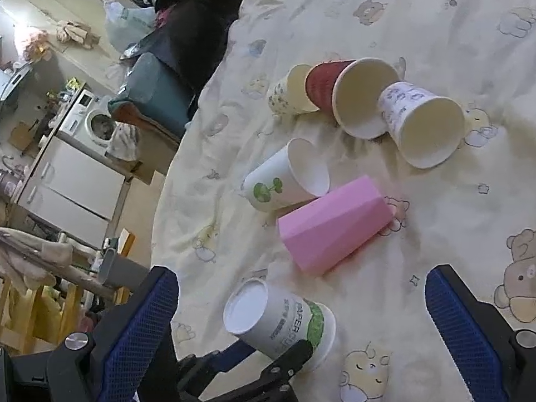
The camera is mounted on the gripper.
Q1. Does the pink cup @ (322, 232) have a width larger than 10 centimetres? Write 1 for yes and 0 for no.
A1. 0

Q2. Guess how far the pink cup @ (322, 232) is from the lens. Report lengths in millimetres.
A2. 295 millimetres, roughly.

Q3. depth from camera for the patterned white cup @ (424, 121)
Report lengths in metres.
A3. The depth is 0.278 metres.

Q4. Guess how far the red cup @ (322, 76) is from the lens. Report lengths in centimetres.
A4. Looks like 37.9 centimetres.

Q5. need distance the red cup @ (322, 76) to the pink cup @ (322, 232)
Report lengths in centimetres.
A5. I'd say 18.2 centimetres.

